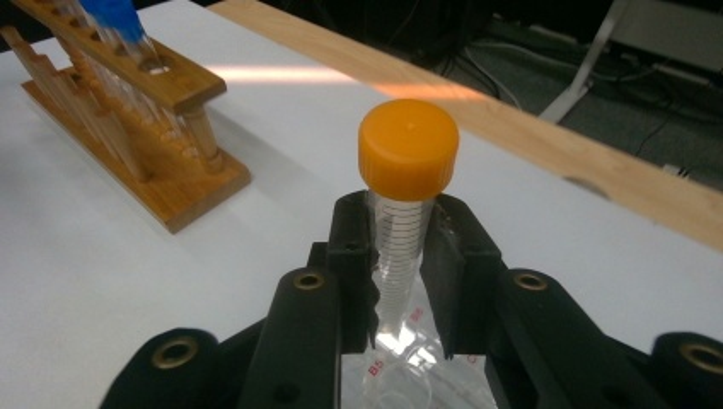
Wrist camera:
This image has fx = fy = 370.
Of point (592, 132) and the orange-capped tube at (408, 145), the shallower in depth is the orange-capped tube at (408, 145).
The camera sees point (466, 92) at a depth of 0.406 meters.
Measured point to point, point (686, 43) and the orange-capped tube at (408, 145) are 1.619 meters apart.
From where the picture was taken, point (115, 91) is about 0.316 meters away.
